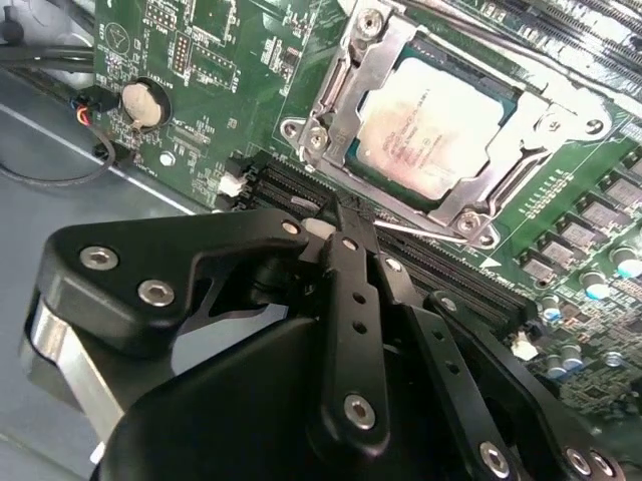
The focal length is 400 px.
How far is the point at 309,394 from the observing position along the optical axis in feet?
0.22

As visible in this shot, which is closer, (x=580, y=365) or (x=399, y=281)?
(x=399, y=281)

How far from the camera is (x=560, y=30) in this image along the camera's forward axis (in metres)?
0.12

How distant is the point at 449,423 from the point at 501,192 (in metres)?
0.10

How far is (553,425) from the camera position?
0.08 metres

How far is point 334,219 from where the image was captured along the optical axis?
0.14 meters

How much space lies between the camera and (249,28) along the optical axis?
0.15 m

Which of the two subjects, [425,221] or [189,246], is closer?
[189,246]

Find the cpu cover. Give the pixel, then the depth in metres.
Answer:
(346, 90), 0.144 metres

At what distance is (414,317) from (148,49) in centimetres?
15.4

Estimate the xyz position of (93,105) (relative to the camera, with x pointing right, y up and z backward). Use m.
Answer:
(-0.100, 0.059, -0.175)

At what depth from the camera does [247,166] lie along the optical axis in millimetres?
168

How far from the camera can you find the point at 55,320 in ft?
0.22

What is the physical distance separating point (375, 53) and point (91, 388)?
0.409 ft

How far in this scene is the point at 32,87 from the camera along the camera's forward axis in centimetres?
21.7

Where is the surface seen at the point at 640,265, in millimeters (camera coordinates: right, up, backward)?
(117, -10, -143)

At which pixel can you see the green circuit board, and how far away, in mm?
[201, 60], 162 mm

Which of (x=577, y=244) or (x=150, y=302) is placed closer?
(x=150, y=302)

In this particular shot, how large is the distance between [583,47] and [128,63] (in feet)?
0.57
